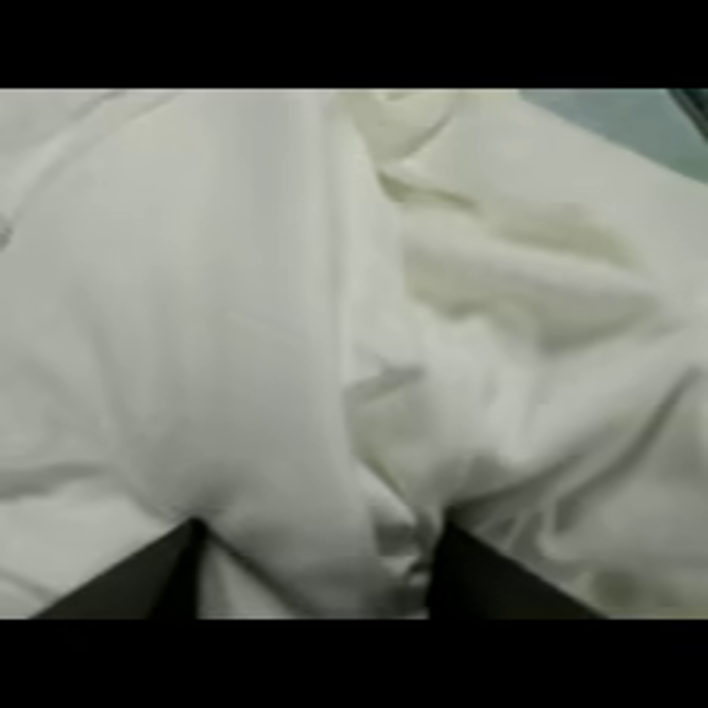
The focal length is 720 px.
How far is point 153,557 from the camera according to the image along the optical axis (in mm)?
169
